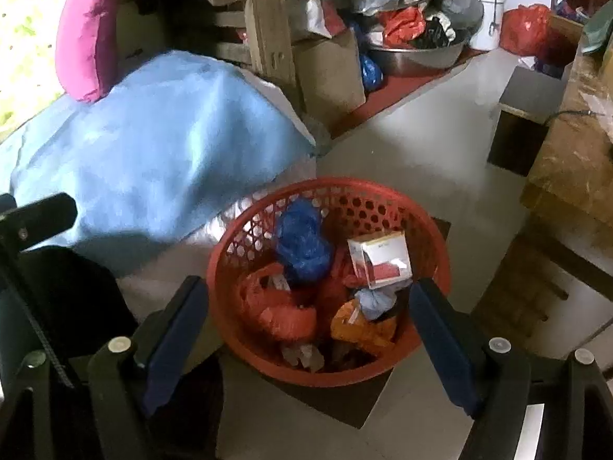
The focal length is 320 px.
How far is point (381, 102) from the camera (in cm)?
118.4
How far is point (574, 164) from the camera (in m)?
0.202
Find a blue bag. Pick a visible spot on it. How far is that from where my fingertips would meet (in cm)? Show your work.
Where the fingertips would meet: pixel (308, 280), depth ≈ 12.9 cm
Blue bag: pixel (303, 237), depth ≈ 35.4 cm
Forward = object depth − fingertip depth = 35.4 − 12.9 = 22.5 cm
Right of the fingertips ≈ -0.4 cm
Down from the fingertips ≈ 1.4 cm
Total distance = √(forward² + right² + down²) = √(22.5² + (-0.4)² + 1.4²) = 22.5 cm
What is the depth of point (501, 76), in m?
1.268
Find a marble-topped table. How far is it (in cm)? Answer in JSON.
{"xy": [577, 159], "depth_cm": 20.4}
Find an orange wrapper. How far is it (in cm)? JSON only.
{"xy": [360, 326], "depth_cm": 30.8}
